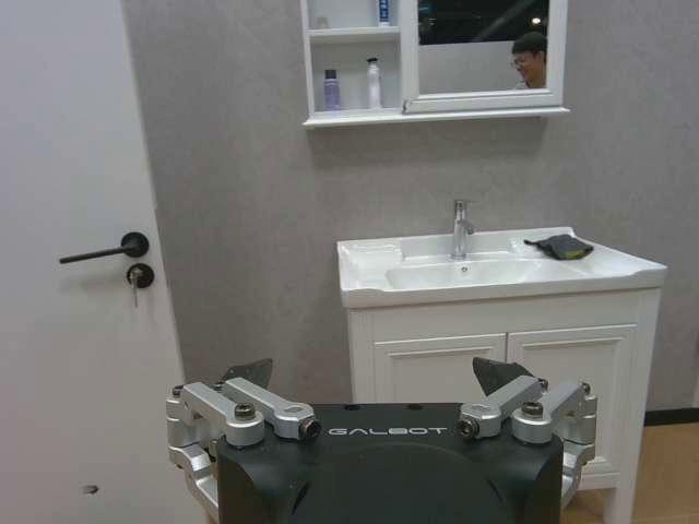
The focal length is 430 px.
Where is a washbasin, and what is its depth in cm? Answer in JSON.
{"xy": [409, 270], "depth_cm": 134.5}
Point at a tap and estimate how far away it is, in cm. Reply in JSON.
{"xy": [464, 228], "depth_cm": 137.3}
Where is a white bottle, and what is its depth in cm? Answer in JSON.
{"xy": [375, 73], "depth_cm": 127.4}
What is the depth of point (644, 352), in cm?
109.5
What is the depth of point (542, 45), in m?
1.259
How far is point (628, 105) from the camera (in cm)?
140.4
